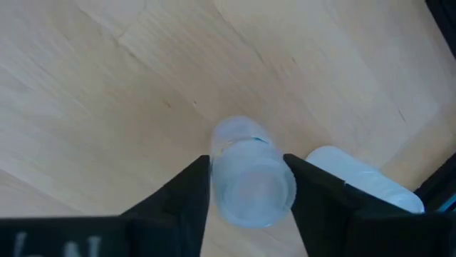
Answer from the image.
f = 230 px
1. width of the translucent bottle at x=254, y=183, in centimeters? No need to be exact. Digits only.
3
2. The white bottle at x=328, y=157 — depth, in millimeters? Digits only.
154
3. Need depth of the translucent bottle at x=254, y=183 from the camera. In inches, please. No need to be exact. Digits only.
3
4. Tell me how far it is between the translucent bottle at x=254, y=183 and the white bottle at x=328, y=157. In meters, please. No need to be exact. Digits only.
0.09
